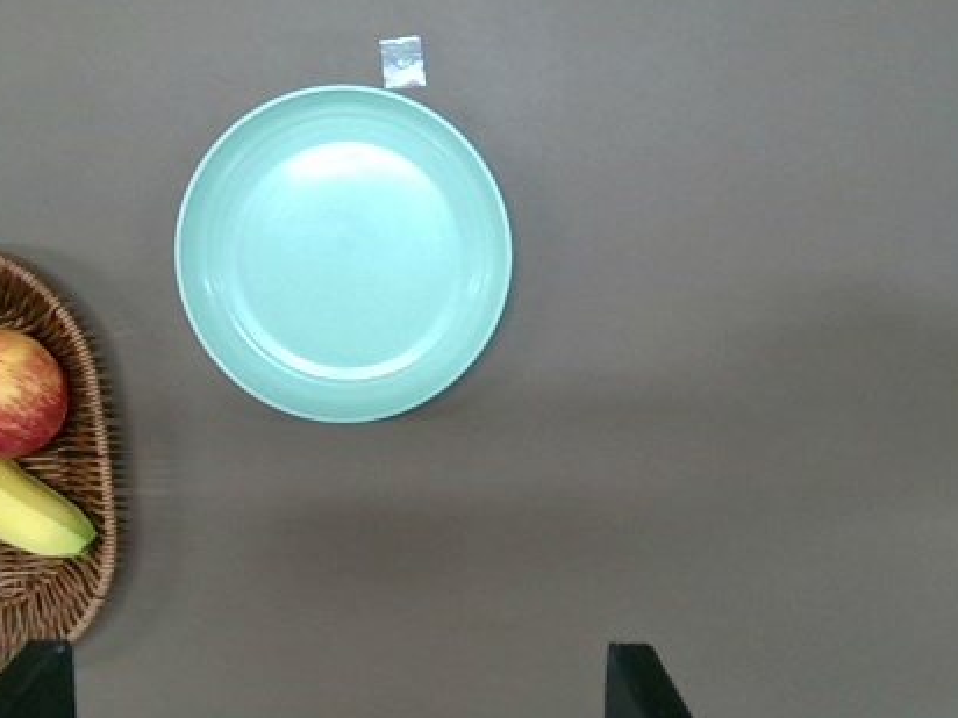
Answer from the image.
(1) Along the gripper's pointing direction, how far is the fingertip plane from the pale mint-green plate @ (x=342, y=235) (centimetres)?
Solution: approximately 38.8 centimetres
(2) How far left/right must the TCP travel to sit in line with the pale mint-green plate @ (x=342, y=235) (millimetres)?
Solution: left by 25 millimetres
